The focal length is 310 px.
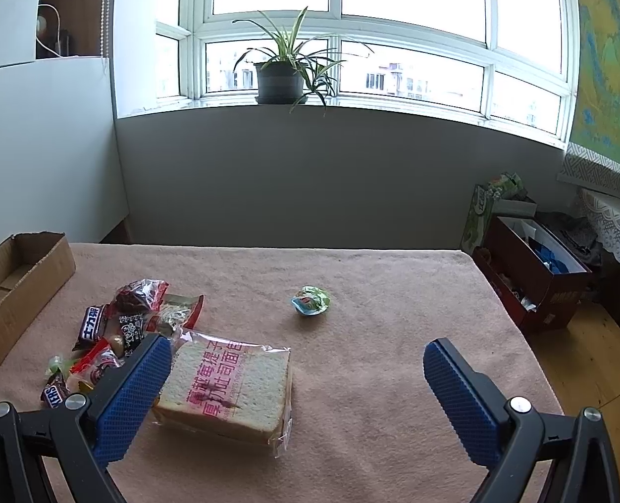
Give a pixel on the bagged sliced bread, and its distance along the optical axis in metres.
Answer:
(227, 389), 0.210 metres

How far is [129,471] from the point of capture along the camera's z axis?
6.29 inches

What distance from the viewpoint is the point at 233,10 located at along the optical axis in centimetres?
113.2

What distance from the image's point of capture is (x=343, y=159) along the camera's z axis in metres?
0.807

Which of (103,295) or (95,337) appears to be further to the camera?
(103,295)

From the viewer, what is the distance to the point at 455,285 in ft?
1.282

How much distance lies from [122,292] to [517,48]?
6.861ft

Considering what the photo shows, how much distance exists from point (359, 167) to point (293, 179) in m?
0.188

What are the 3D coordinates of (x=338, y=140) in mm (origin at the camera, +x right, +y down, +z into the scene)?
(78, -297, 780)

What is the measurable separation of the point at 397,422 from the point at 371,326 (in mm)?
122

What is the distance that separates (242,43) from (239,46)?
2.0 centimetres

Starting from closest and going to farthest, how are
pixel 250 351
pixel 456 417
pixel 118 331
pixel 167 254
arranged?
1. pixel 456 417
2. pixel 250 351
3. pixel 118 331
4. pixel 167 254

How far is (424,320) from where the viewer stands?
1.096 ft

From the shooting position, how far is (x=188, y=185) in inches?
32.54

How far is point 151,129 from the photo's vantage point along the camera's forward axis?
0.736 metres

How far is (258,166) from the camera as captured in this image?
2.654 ft

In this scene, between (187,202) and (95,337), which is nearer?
(95,337)

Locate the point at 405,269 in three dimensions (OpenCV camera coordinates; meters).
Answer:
(0.137, 0.026, 0.423)
